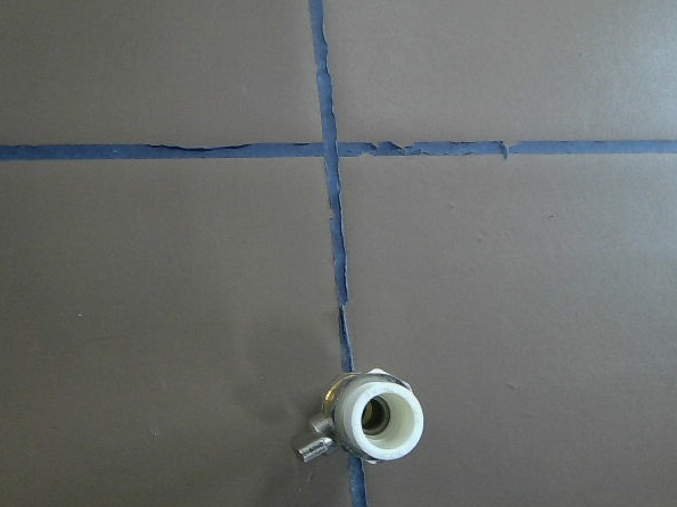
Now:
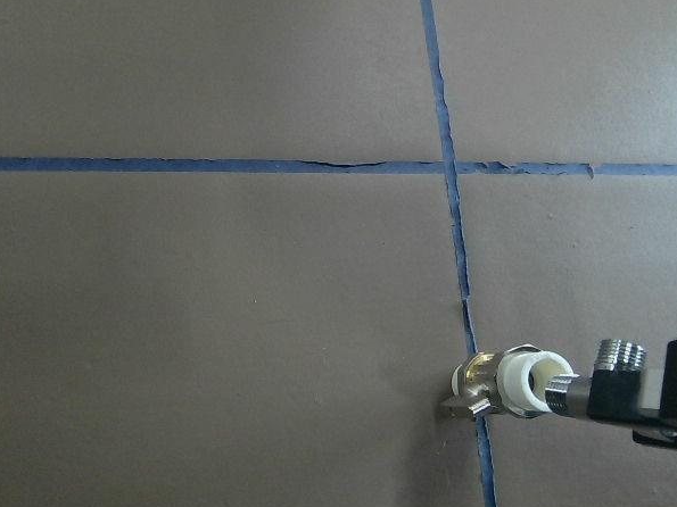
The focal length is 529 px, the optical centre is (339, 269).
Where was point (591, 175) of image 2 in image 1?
[504, 155]
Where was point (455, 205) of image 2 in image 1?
[335, 194]
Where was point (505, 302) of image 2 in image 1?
[392, 309]
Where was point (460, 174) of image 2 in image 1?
[342, 157]
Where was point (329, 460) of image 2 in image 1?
[164, 503]
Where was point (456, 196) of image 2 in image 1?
[337, 183]
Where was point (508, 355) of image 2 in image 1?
[352, 383]
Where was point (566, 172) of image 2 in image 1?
[473, 152]
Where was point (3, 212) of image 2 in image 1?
out of view
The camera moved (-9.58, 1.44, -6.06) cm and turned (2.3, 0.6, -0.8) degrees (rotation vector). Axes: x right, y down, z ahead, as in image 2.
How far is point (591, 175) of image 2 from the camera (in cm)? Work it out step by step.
Match in image 1: (504, 155)
Lens distortion: small
Without the rotation = (504, 155) rotated by (-2.3, -0.6, 0.8) degrees = (498, 180)
Shift in x = 498 - 591 = -93 px
Pixels from centre = 498 - 339 = 159 px
Depth = (focal length * move right - pixels from centre * move ahead) / shift = (529 * (-9.58) - 159 * (-6.06)) / (-93) = (-5067.82 - (-963.54)) / (-93) = -4104.28 / (-93) = 44.1 cm
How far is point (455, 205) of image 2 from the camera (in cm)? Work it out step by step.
Match in image 1: (335, 194)
Lens distortion: small
Without the rotation = (335, 194) rotated by (-2.3, -0.6, 0.8) degrees = (330, 215)
Shift in x = 330 - 455 = -125 px
Pixels from centre = 330 - 339 = -9 px
Depth = (focal length * move right - pixels from centre * move ahead) / shift = (529 * (-9.58) - (-9) * (-6.06)) / (-125) = (-5067.82 - 54.54) / (-125) = -5122.36 / (-125) = 41.0 cm
